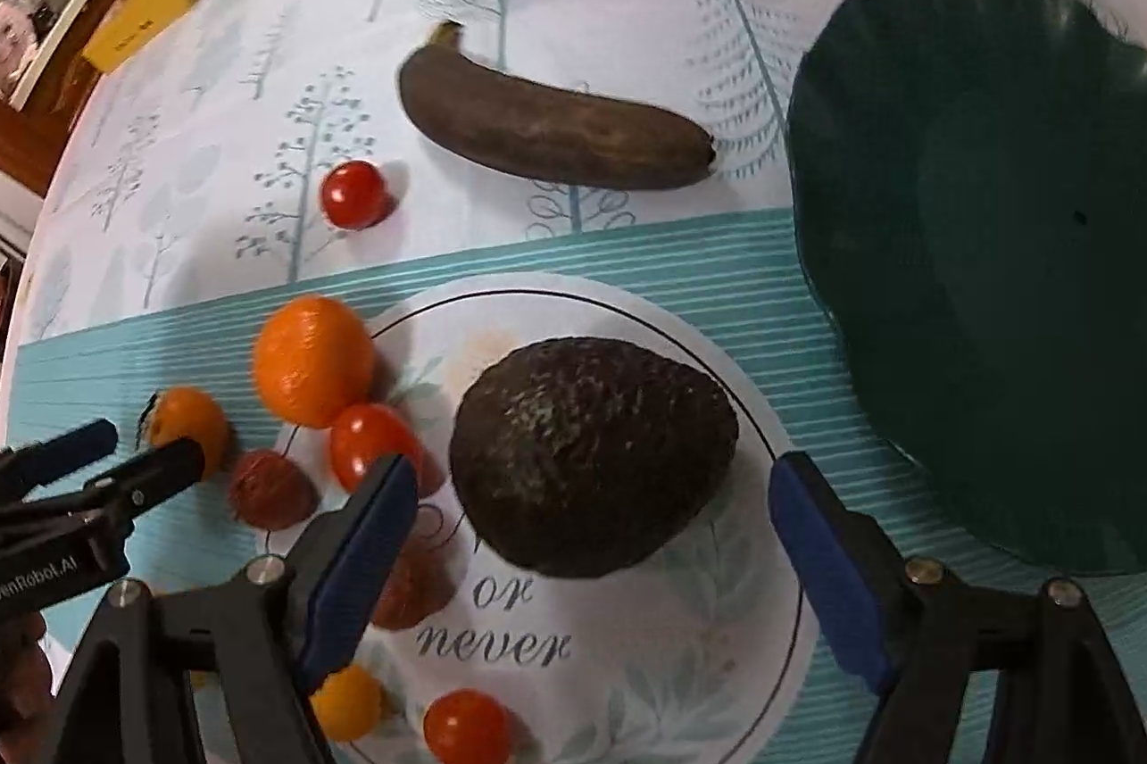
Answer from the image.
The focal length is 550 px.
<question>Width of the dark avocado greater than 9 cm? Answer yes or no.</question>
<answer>No</answer>
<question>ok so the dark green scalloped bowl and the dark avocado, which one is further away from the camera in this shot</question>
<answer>The more distant is the dark green scalloped bowl.</answer>
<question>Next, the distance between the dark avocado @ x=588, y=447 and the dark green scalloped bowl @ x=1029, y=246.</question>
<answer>I get 16.0 cm.</answer>
